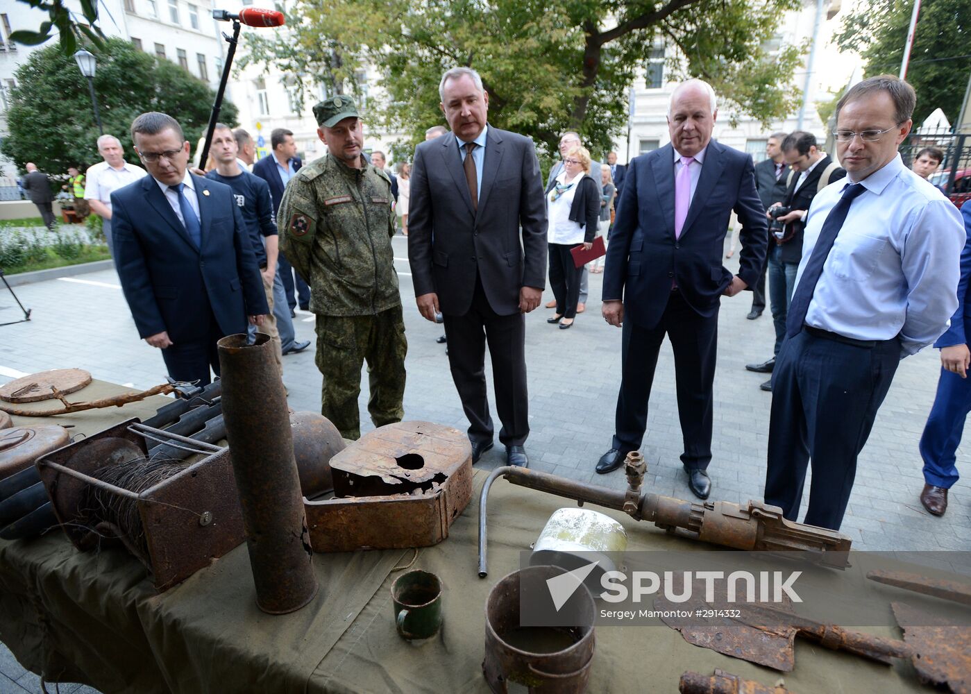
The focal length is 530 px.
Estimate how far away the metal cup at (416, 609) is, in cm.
122.7
